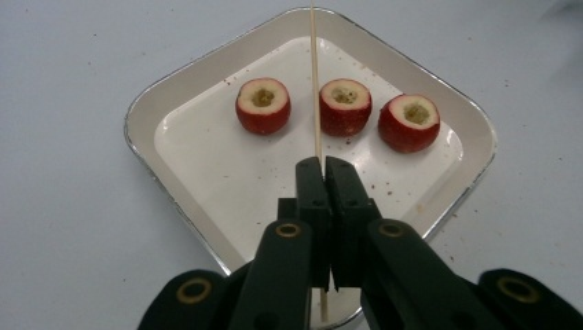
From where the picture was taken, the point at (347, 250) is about 7.5 cm away.
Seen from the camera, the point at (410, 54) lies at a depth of 20.5 cm.
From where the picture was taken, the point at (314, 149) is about 16.1 cm away.
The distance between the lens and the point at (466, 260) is 13.7 cm.
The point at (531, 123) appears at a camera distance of 17.8 cm.
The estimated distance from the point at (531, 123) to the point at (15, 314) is 27.8 cm.
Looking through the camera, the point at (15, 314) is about 12.2 cm away.
